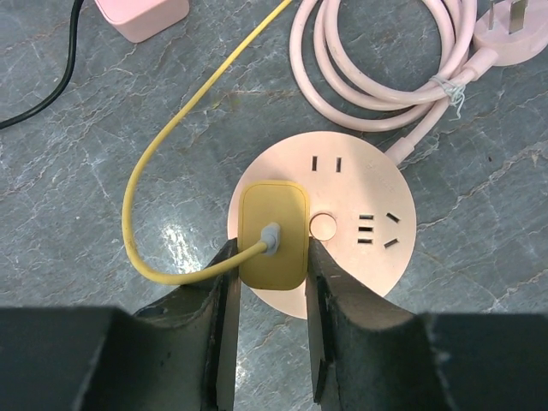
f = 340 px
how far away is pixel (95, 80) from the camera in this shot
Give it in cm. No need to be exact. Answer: approx. 20 cm
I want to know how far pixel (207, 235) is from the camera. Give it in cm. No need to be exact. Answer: approx. 20 cm
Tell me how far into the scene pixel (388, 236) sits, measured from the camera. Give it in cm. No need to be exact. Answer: approx. 18 cm
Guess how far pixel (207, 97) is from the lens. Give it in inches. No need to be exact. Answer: approx. 8 in
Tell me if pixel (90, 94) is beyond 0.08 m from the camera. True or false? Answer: true
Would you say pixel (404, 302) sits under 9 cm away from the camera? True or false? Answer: false
